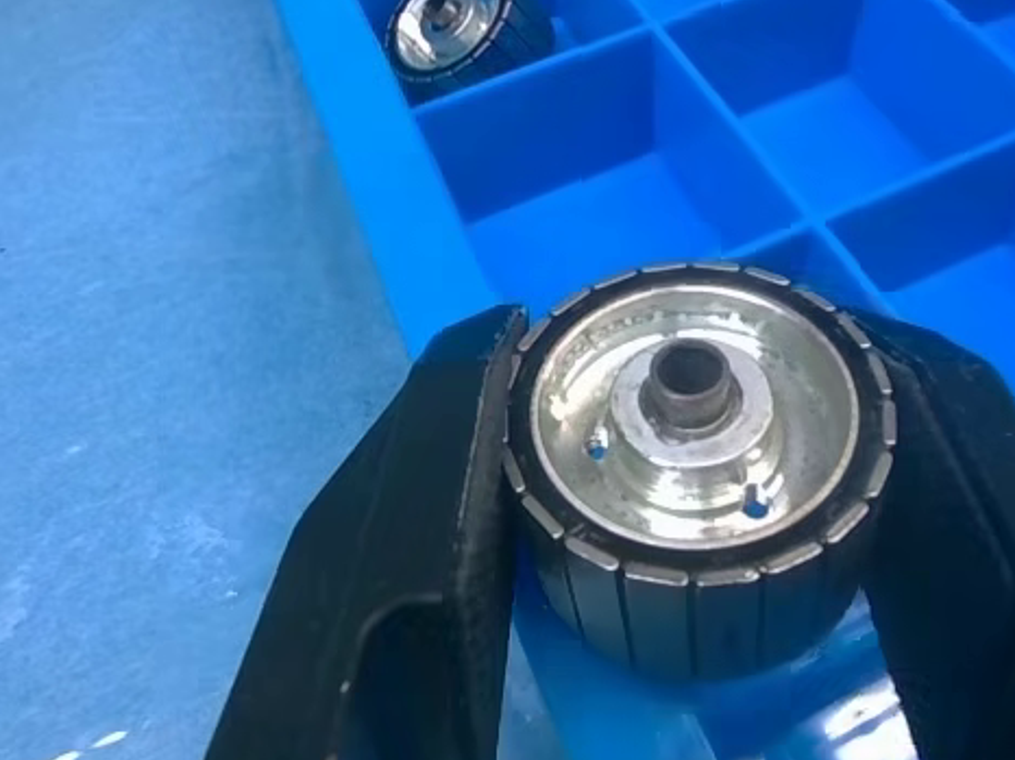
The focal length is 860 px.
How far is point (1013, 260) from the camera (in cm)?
16.4
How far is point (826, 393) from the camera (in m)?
0.077
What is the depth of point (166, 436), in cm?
16.6
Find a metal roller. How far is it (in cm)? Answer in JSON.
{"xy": [704, 414], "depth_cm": 7.2}
